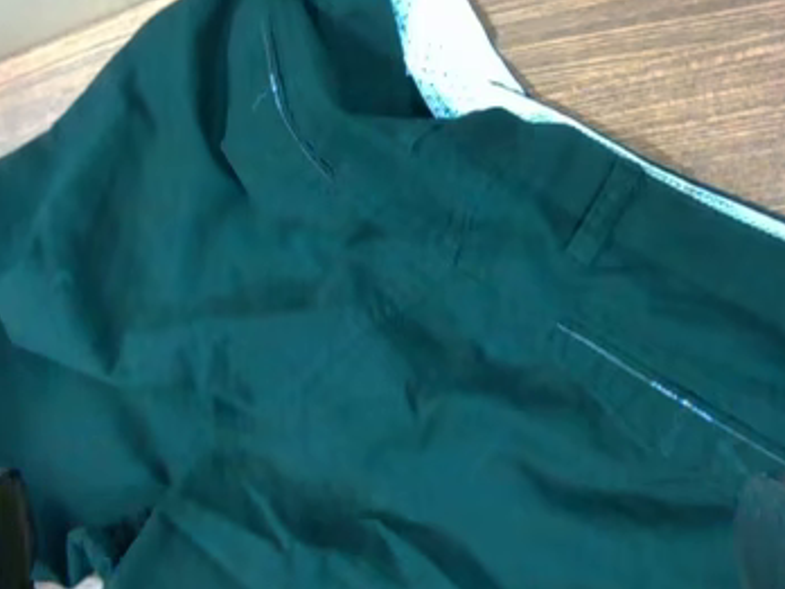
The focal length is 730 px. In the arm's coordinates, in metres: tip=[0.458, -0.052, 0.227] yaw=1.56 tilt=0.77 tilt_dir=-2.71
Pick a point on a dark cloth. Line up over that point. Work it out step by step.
Dark cloth: pixel (386, 362)
Going straight down, the gripper lands at: (614, 454)
Offset right in the picture ≈ -0.104 m
Offset up in the picture ≈ 0.041 m
Picture right, in the arm's axes = (cos(yaw), sin(yaw)) = (cos(1.56), sin(1.56)) = (0.011, 1.000)
Picture up, in the arm's axes = (-sin(yaw), cos(yaw)) = (-1.000, 0.011)
Move = offset right * picture right + offset up * picture up = -0.104 * (0.011, 1.000) + 0.041 * (-1.000, 0.011) = (-0.042, -0.104) m
Goal = tip + move = (0.458, -0.052) + (-0.042, -0.104) = (0.416, -0.156) m
Length of the move = sqrt((-0.042)^2 + (-0.104)^2) = 0.112 m
Lined up before moving (within 0.02 m)? 0.112 >= 0.02, so no
